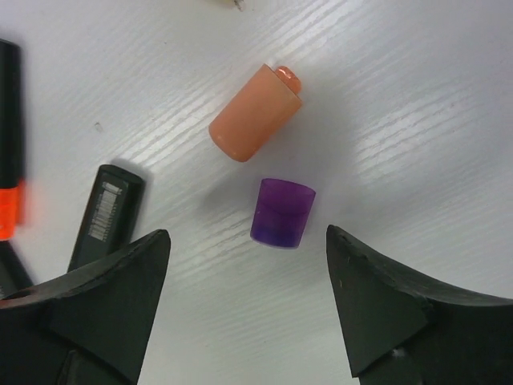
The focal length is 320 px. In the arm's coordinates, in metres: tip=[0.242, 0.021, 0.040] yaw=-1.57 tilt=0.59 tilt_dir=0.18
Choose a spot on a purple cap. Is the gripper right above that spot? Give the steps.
Purple cap: pixel (284, 204)
Going straight down, the gripper lands at: (250, 225)
Gap right in the picture ≈ 0.017 m
Gap up in the picture ≈ 0.013 m
Picture right, in the arm's axes = (cos(yaw), sin(yaw)) = (cos(-1.57), sin(-1.57)) = (0.001, -1.000)
Picture up, in the arm's axes = (-sin(yaw), cos(yaw)) = (1.000, 0.001)
Move = gap right × picture right + gap up × picture up = 0.017 × (0.001, -1.000) + 0.013 × (1.000, 0.001) = (0.013, -0.017) m
New position = tip + move = (0.242, 0.021) + (0.013, -0.017) = (0.255, 0.004) m
Distance to move = √(0.013² + (-0.017)²) = 0.021 m
Lined up (within 0.02 m)? 0.021 ≥ 0.02, so no
